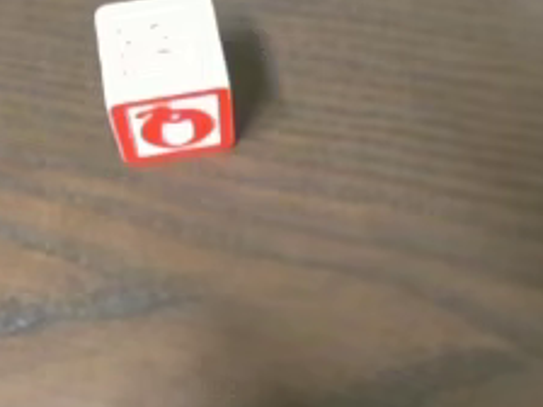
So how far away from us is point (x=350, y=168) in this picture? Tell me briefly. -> The z-distance from the camera to point (x=350, y=168) is 21.1 cm.
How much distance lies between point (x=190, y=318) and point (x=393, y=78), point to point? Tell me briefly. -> The segment joining point (x=190, y=318) and point (x=393, y=78) has a length of 9.0 cm.
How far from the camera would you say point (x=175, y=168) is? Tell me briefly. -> Point (x=175, y=168) appears at a camera distance of 21.1 cm.
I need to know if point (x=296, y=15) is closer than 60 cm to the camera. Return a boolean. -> true
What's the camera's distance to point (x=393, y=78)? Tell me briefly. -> In this image, the depth of point (x=393, y=78) is roughly 22.4 cm.
